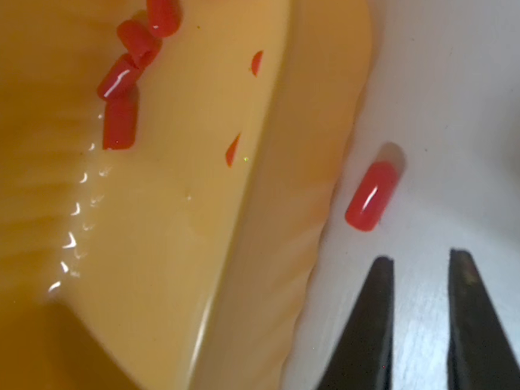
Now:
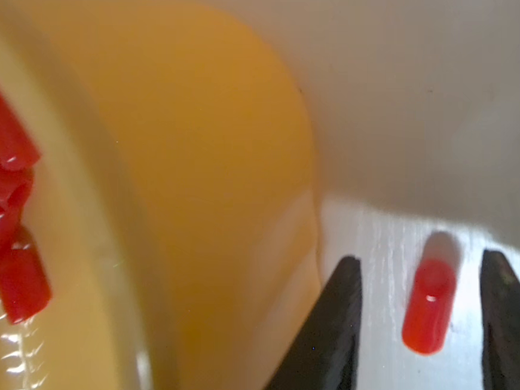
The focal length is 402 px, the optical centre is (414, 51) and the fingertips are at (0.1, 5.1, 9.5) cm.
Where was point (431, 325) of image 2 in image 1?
[370, 210]
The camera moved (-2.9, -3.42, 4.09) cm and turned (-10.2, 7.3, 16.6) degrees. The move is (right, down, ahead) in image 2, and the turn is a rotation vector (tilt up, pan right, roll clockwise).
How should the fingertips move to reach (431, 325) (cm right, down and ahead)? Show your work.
Match in image 1: (370, 210)
Lens distortion: small
Corrected for the turn = (370, 210) rotated by (10.2, -7.3, -16.6) degrees = (357, 147)
Parallax in y = 147 − 325 = -178 px
Pixels from centre = 147 − 51 = 96 px
Depth = (focal length × move down − pixels from centre × move ahead) ÷ parallax = (402 × (-3.42) − 96 × 4.09) ÷ (-178) = (-1374.84 − 392.64) ÷ (-178) = -1767.48 ÷ (-178) = 9.9 cm
Right of the camera ≈ 0.4 cm
Down from the camera ≈ 6.3 cm
From the fingertips = (right, down, depth) − fingertips = (0.4, 6.3, 9.9) − (0.1, 5.1, 9.5) = (0.3, 1.2, 0.4) cm
Would the fingertips close on that exact spot? maybe
